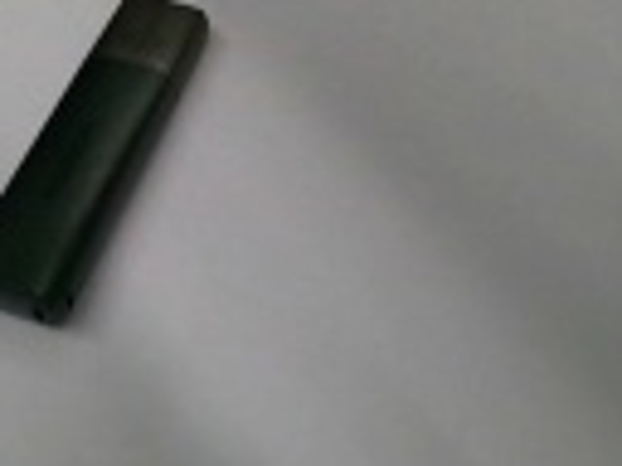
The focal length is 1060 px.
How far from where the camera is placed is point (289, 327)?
0.524 ft

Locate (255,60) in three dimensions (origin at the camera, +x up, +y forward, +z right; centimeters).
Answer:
(3.1, 18.6, -1.0)

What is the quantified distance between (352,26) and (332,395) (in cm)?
6.9

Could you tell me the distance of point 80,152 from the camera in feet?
0.545

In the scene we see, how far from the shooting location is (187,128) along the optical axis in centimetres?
17.9

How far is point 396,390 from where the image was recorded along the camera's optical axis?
0.506ft

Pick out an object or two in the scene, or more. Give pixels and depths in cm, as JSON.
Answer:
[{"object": "USB drive", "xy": [80, 157], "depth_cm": 16.6}]

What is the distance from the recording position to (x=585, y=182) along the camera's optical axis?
17.0cm

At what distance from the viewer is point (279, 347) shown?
15.8 centimetres

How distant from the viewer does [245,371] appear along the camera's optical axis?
0.156 meters

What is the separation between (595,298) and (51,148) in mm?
87

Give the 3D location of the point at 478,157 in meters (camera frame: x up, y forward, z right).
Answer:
(0.012, 0.174, 0.027)

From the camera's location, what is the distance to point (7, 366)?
15.8 cm

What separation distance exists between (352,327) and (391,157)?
0.031 metres

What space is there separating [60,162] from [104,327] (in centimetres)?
2.7
